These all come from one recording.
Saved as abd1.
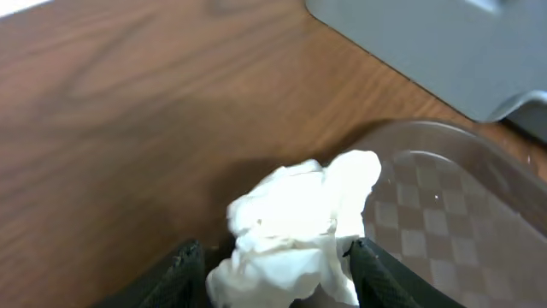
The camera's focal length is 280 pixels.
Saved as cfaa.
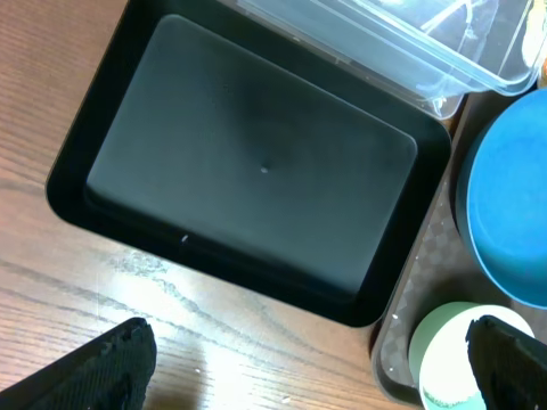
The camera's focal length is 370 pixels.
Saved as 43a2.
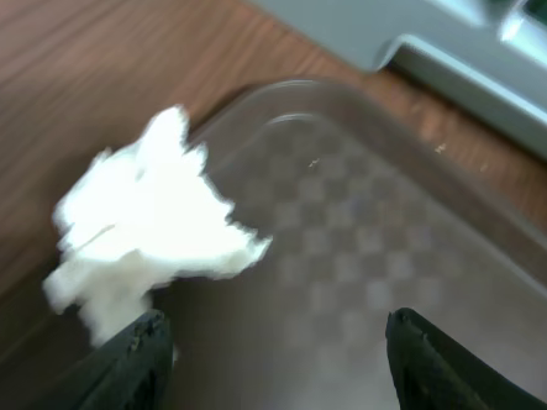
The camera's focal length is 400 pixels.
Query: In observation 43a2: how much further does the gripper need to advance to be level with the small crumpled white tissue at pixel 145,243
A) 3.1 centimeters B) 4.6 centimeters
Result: B
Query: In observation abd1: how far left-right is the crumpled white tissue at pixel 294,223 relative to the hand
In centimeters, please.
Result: Right by 0.7 centimeters
